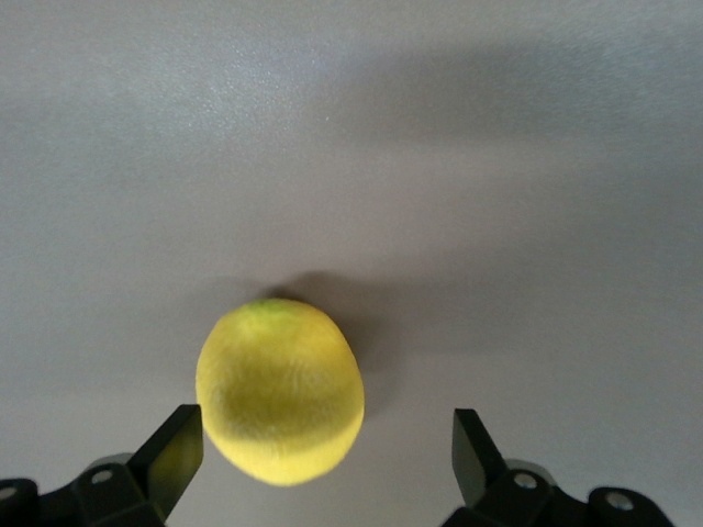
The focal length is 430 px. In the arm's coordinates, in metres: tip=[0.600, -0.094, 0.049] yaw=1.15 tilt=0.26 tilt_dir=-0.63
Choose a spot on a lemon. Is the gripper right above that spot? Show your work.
Lemon: at (279, 389)
Where the gripper would land: (328, 429)
Offset right in the picture: about -0.017 m
Offset up in the picture: about 0.020 m
Picture right, in the arm's axes = (cos(yaw), sin(yaw)) = (cos(1.15), sin(1.15)) = (0.408, 0.913)
Picture up, in the arm's axes = (-sin(yaw), cos(yaw)) = (-0.913, 0.408)
Move = offset right * picture right + offset up * picture up = -0.017 * (0.408, 0.913) + 0.020 * (-0.913, 0.408) = (-0.025, -0.007) m
Target = tip + move = (0.600, -0.094) + (-0.025, -0.007) = (0.575, -0.101) m
Length of the move = sqrt((-0.025)^2 + (-0.007)^2) = 0.026 m
Lined up (within 0.02 m)? 0.026 >= 0.02, so no
